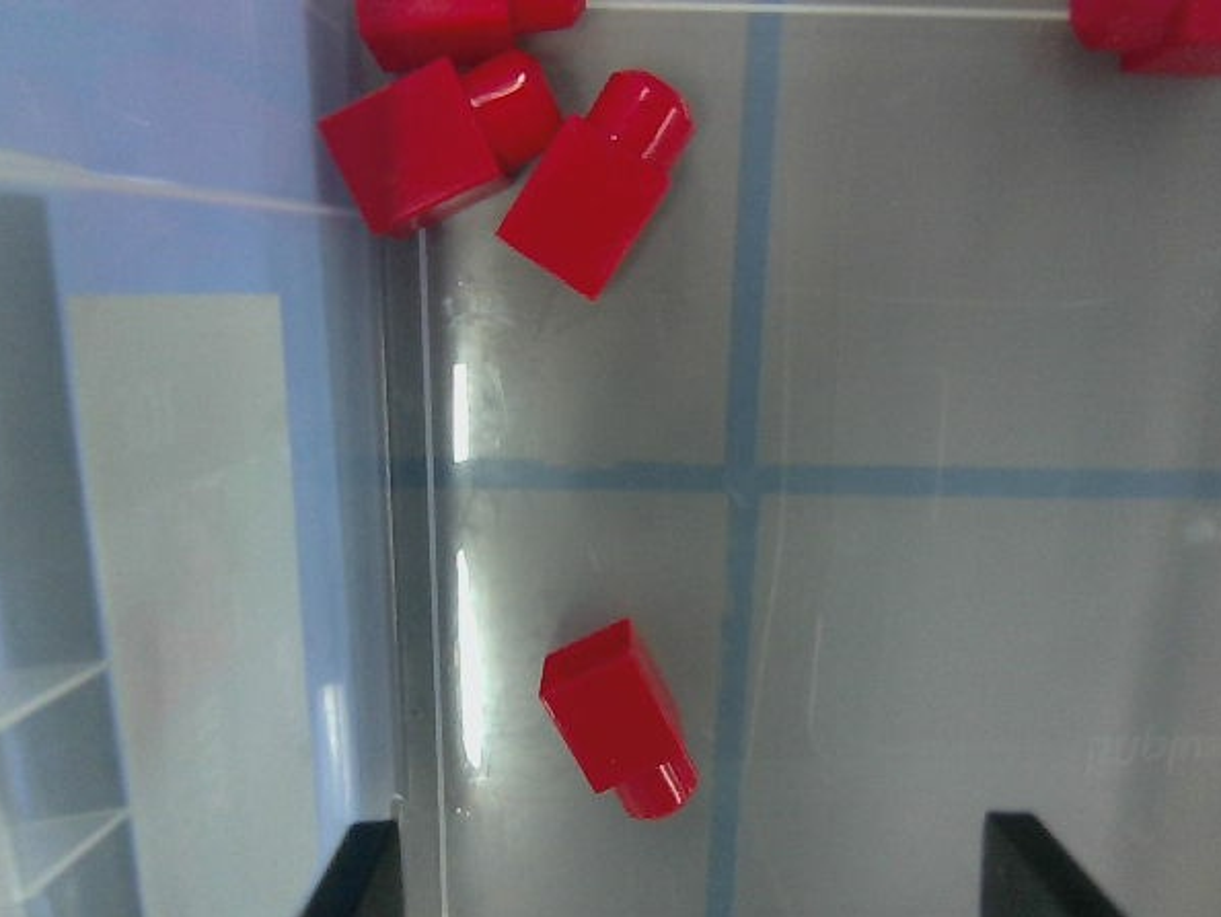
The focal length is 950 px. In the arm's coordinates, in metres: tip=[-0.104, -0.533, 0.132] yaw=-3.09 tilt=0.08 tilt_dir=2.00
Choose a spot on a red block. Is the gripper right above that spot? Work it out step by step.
Red block: pixel (603, 693)
Going straight down, the gripper lands at: (639, 584)
Offset right in the picture ≈ -0.013 m
Offset up in the picture ≈ -0.023 m
Picture right, in the arm's axes = (cos(yaw), sin(yaw)) = (cos(-3.09), sin(-3.09)) = (-0.999, -0.052)
Picture up, in the arm's axes = (-sin(yaw), cos(yaw)) = (0.052, -0.999)
Move = offset right * picture right + offset up * picture up = -0.013 * (-0.999, -0.052) + (-0.023) * (0.052, -0.999) = (0.012, 0.024) m
Target = tip + move = (-0.104, -0.533) + (0.012, 0.024) = (-0.092, -0.509) m
Distance to move = sqrt(0.012^2 + 0.024^2) = 0.027 m
Lined up (within 0.02 m)? 0.027 >= 0.02, so no
